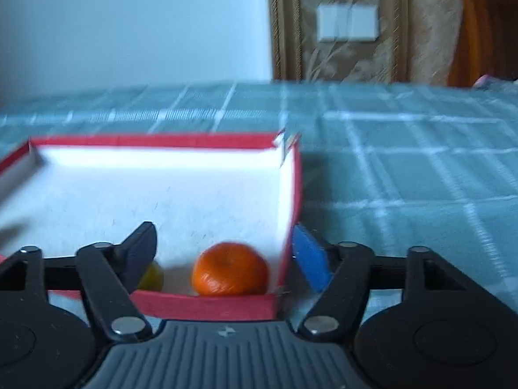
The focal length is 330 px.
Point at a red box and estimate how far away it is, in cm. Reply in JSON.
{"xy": [159, 305], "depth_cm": 16.5}
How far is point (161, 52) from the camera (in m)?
0.840
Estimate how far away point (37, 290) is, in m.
0.063
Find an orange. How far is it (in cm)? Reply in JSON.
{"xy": [229, 269], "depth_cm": 16.8}
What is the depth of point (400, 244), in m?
0.213
